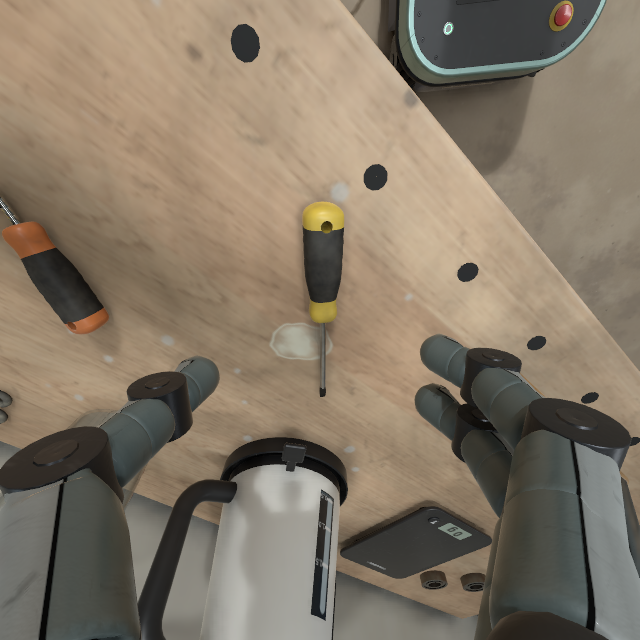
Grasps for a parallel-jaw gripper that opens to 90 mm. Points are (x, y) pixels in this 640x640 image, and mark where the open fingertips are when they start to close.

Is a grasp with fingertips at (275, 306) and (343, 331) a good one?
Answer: No

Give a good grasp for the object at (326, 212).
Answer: [[292, 263], [353, 264]]

